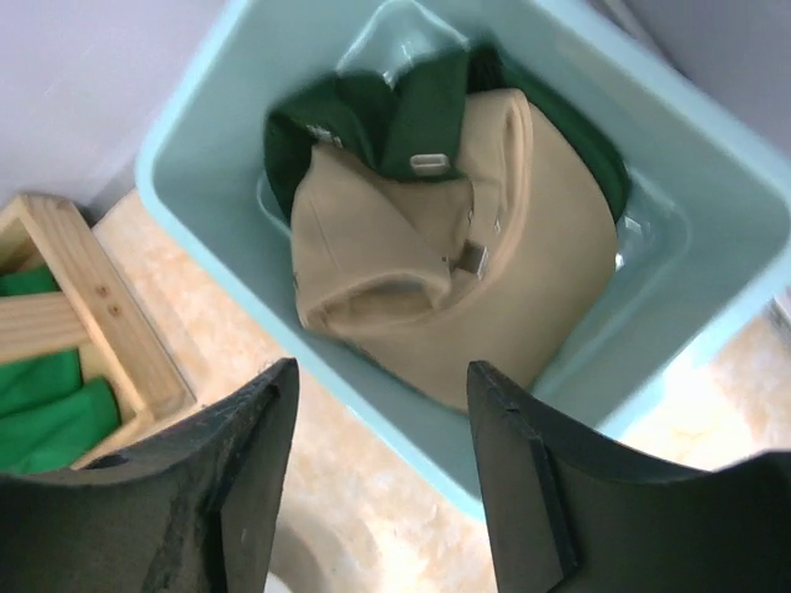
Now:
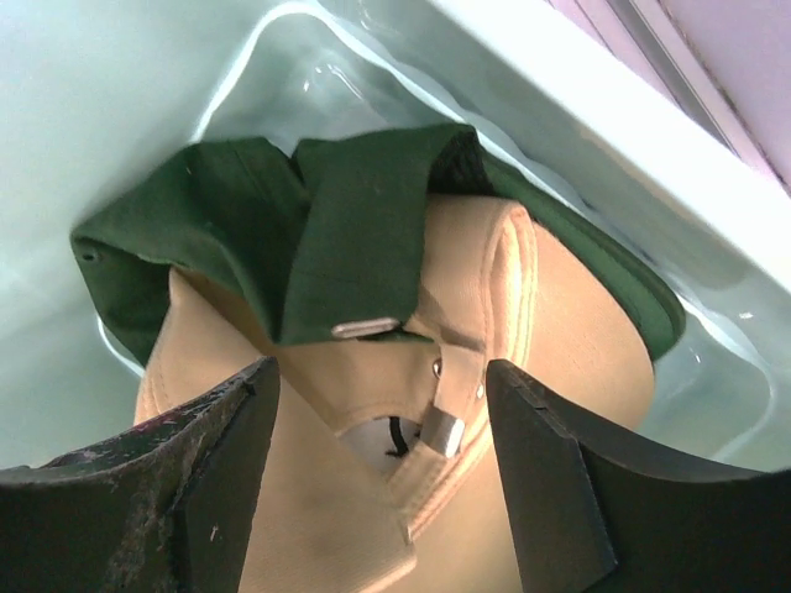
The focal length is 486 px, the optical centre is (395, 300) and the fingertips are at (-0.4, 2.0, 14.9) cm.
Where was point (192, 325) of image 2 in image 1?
[326, 167]
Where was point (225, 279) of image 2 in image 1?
[350, 135]
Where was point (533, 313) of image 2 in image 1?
[531, 166]
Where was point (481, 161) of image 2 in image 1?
[499, 67]
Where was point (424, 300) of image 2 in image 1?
[464, 155]
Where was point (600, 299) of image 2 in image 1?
[573, 161]
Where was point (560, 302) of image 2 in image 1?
[548, 160]
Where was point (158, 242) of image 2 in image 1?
[316, 112]
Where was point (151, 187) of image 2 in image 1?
[313, 89]
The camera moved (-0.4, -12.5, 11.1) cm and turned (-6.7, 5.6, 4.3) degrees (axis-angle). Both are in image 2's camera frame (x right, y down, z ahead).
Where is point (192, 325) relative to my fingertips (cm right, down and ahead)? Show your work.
Same point in image 1: (326, 167)
Lens distortion: small
Without the rotation = (326, 167) rotated by (6.7, -5.6, -4.3) degrees = (260, 108)
Disparity in y = 108 - 325 = -217 px
Pixels from centre = 108 - 300 = -192 px
Depth = (focal length × move down - pixels from centre × move ahead) / disparity = (486 × (-12.5) - (-192) × 11.1) / (-217) = (-6075 - (-2131.2)) / (-217) = -3943.8 / (-217) = 18.2 cm
Right of the camera = (x - centre x) × depth / focal length = (192 - 395) × 18.2 / 486 = -7.6 cm
Down from the camera = (y - centre y) × depth / focal length = (325 - 300) × 18.2 / 486 = 0.9 cm
From the fingertips = (right, down, depth) - fingertips = (-7.6, 0.9, 18.2) - (-0.4, 2.0, 14.9) = (-7.2, -1.1, 3.3) cm
Between the fingers? no
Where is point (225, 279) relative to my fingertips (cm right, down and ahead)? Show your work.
Same point in image 1: (350, 135)
Lens distortion: small
Without the rotation = (350, 135) rotated by (6.7, -5.6, -4.3) degrees = (283, 72)
Disparity in y = 72 - 279 = -207 px
Pixels from centre = 72 - 300 = -228 px
Depth = (focal length × move down - pixels from centre × move ahead) / disparity = (486 × (-12.5) - (-228) × 11.1) / (-207) = (-6075 - (-2530.8)) / (-207) = -3544.2 / (-207) = 17.1 cm
Right of the camera = (x - centre x) × depth / focal length = (225 - 395) × 17.1 / 486 = -6.0 cm
Down from the camera = (y - centre y) × depth / focal length = (279 - 300) × 17.1 / 486 = -0.7 cm
From the fingertips = (right, down, depth) - fingertips = (-6.0, -0.7, 17.1) - (-0.4, 2.0, 14.9) = (-5.6, -2.7, 2.2) cm
Between the fingers? no
